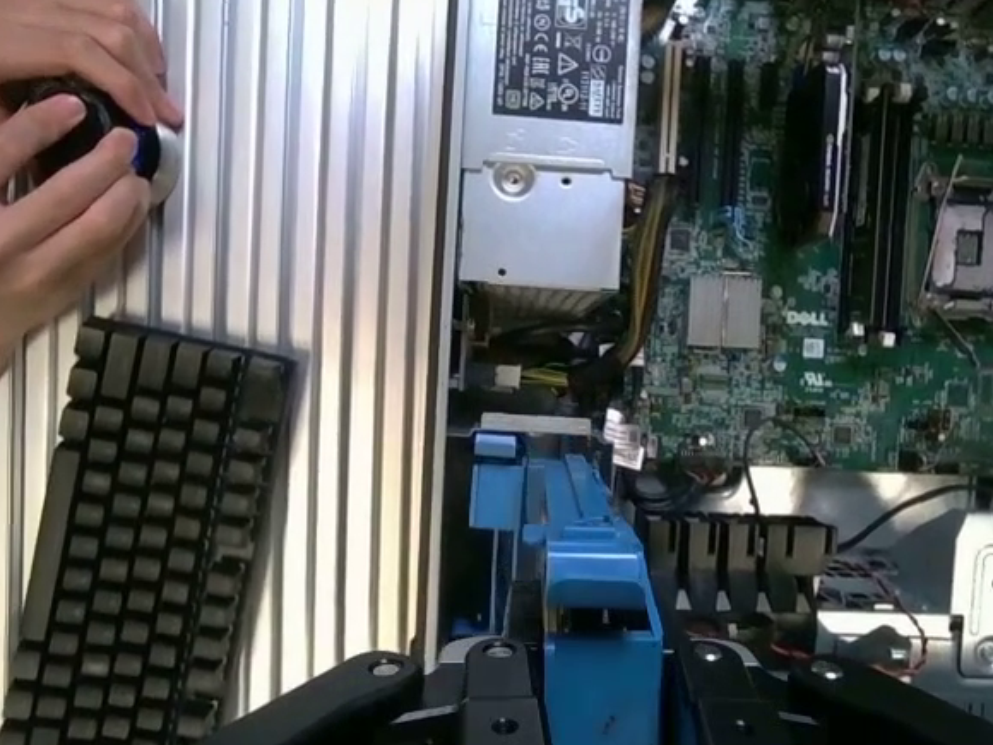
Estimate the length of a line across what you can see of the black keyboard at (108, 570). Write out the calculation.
Physical size ≈ 12.0 cm
Edge pixels: (36, 556), (242, 598)
Apparent size = √((242 − 36)² + (598 − 556)²) = 210 px
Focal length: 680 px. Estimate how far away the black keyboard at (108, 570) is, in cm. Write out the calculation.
Distance from the camera = focal length × physical size / apparent size = 680 × 12.0 / 210 = 38.9 cm
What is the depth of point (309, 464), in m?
0.43
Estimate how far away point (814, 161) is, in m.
0.35
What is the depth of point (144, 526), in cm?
39.0
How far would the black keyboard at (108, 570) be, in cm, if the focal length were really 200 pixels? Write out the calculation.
Distance from the camera = focal length × physical size / apparent size = 200 × 12.0 / 210 = 11.4 cm
